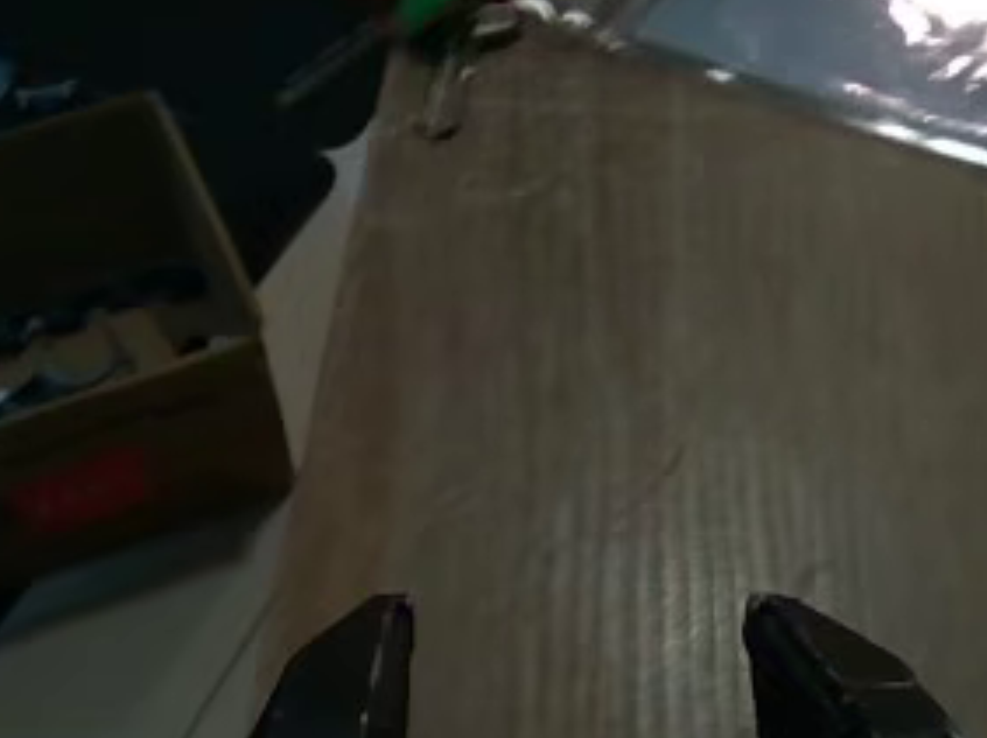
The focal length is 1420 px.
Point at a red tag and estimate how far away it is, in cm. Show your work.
Position in the image: (78, 494)
Endpoints: (21, 518), (149, 469)
Size in pixels = sqrt((149 - 21)**2 + (518 - 469)**2) = 137 px
True size ~ 9.1 cm
Depth = focal length * true size / size in pixels = 1420 * 9.1 / 137 = 94.3 cm
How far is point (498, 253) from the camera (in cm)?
22.9
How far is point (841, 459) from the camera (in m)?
0.20
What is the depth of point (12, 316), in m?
1.10
